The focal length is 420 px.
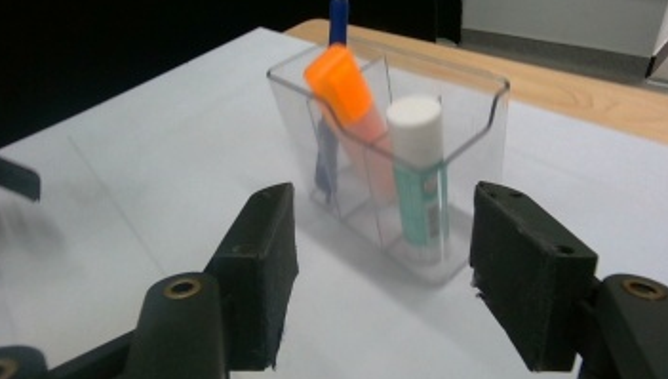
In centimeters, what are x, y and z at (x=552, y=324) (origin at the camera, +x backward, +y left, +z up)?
(-7.2, -3.9, -2.4)

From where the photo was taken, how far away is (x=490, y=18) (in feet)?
5.610

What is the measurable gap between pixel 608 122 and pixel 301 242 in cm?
27.0

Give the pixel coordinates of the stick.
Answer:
(419, 168)

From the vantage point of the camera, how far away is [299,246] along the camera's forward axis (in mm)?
276

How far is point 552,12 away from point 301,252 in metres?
1.652

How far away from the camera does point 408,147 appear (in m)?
0.227

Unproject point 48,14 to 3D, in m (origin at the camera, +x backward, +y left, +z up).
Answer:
(-0.764, 0.516, 0.318)

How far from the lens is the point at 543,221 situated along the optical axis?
3.15 inches

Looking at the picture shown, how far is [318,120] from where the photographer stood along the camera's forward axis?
0.739 ft

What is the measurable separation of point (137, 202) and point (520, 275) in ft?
1.112

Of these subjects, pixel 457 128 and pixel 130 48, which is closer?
pixel 457 128

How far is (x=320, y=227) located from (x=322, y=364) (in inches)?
3.85

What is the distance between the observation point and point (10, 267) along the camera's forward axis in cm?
32.3

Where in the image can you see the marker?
[349, 98]

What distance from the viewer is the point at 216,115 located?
0.440 meters

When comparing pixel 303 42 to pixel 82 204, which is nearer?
pixel 82 204

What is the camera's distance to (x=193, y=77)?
1.732 feet

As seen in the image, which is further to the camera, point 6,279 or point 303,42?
point 303,42
